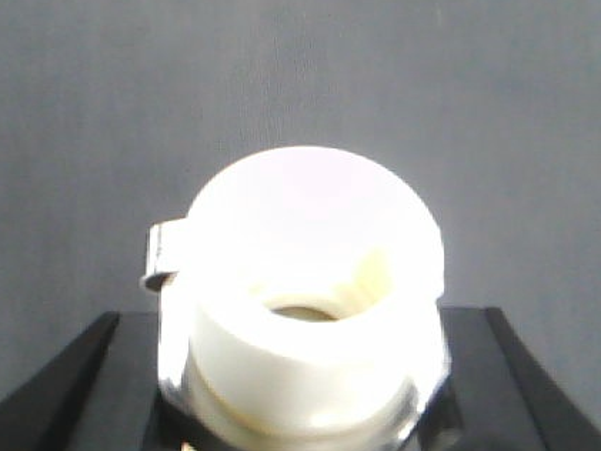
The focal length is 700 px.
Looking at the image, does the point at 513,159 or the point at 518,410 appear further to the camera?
the point at 513,159

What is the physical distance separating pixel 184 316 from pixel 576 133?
0.477 metres

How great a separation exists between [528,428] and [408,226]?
0.102 feet

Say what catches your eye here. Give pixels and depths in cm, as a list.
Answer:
- valve (299,273): 11.0 cm

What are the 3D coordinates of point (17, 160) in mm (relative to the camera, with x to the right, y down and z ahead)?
(-214, -49, 530)

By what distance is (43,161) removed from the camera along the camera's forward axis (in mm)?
528

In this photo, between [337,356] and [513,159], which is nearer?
[337,356]

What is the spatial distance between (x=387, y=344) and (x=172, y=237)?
3.5 cm

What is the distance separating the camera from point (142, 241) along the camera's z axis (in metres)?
0.497

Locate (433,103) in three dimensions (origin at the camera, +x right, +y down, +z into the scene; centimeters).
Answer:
(10.1, -9.3, 53.3)

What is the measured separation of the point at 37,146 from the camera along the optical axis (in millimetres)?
534

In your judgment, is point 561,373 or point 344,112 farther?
point 344,112

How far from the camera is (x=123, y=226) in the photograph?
0.502 m

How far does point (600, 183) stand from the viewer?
0.495 meters

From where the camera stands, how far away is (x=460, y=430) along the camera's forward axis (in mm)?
87

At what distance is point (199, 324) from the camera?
0.300 feet

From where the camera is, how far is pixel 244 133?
531 mm

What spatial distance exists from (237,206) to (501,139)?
0.444m
